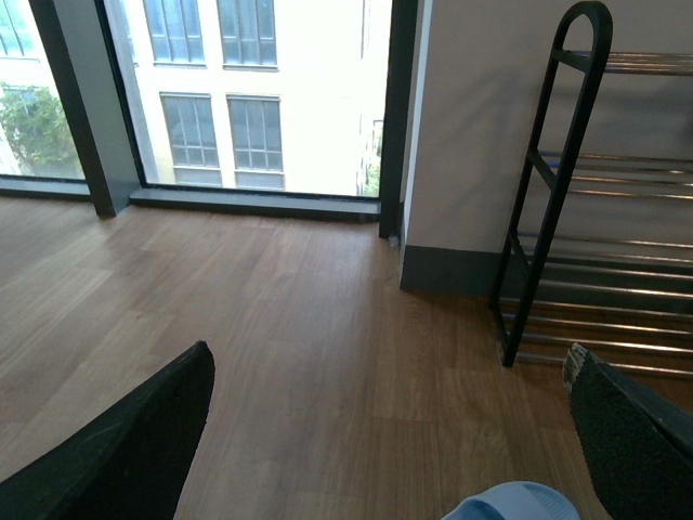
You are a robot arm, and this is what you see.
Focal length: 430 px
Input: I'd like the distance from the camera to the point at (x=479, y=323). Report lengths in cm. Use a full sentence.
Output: Measured from the camera, the point at (x=479, y=323) is 91.9 centimeters away.
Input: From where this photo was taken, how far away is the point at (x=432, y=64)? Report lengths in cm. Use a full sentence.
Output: The estimated depth of the point at (x=432, y=64) from the camera is 74.2 centimeters.
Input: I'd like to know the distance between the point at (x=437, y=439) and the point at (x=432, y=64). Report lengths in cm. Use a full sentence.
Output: In the real scene, the point at (x=437, y=439) and the point at (x=432, y=64) are separated by 62.4 centimeters, point to point.
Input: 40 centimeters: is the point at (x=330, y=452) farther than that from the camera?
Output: Yes
